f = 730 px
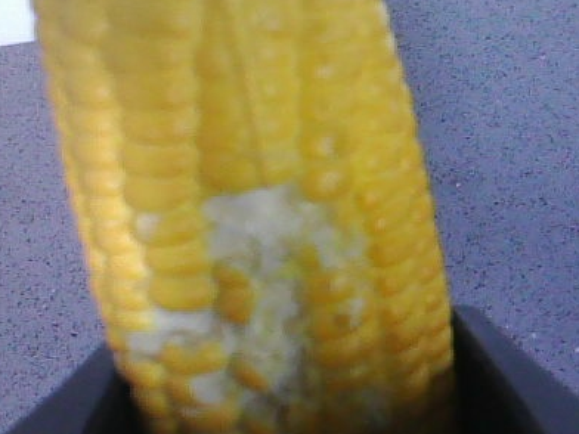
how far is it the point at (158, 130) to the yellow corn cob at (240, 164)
1.0 cm

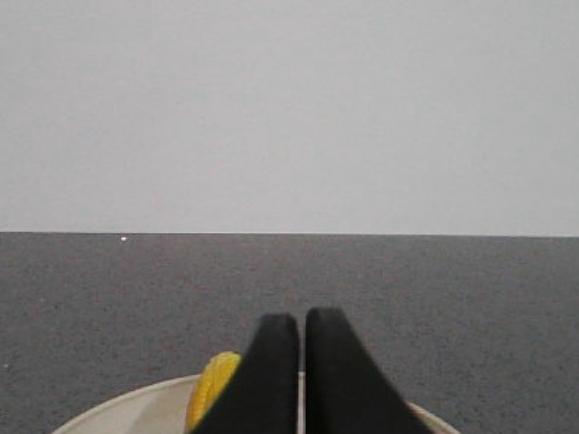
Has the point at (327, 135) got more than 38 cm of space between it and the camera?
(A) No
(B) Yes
B

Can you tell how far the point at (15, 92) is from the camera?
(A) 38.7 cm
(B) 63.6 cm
B

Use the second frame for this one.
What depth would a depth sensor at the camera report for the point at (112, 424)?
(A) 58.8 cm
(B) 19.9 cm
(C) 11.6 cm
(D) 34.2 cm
D

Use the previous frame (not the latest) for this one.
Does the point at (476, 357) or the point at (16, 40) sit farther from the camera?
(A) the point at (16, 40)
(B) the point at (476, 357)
A

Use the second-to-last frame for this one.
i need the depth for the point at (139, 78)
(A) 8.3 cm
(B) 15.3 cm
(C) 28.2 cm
A

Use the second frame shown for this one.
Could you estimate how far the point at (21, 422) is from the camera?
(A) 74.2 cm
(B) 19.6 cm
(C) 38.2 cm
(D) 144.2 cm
C

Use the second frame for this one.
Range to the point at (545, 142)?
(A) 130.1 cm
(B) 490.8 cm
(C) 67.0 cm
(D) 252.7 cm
C

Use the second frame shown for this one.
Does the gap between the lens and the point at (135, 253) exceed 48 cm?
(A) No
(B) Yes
B

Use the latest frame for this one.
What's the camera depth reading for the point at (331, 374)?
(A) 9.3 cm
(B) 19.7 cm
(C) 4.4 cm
A

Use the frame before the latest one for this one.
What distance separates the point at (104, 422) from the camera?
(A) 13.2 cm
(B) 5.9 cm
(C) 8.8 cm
C

